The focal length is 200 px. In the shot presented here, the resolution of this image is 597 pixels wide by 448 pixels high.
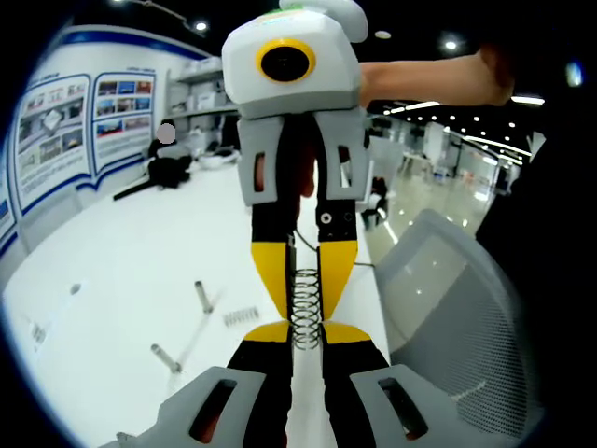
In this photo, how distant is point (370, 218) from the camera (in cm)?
100.0

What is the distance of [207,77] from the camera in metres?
1.972

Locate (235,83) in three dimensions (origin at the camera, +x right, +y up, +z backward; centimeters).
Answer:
(-3.5, 7.6, -7.9)

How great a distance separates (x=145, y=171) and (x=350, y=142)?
3.646 feet

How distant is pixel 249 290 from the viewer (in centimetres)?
30.1

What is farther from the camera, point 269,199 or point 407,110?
point 407,110

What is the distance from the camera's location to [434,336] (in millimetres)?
202

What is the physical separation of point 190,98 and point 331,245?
2.964 m

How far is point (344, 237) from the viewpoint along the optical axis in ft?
0.330

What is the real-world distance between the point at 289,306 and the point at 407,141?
6.130 meters

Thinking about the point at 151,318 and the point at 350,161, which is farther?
the point at 151,318

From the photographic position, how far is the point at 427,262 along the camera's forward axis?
0.271 meters

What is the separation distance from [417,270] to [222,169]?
1.045m

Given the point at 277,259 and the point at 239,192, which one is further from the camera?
the point at 239,192

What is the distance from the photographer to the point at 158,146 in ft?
5.884

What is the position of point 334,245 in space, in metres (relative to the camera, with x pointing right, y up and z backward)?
(0.017, -0.009, -0.100)

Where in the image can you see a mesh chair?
(457, 318)

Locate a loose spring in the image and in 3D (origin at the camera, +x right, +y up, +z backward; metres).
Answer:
[240,318], at (-0.088, -0.128, -0.251)

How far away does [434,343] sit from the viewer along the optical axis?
195 millimetres
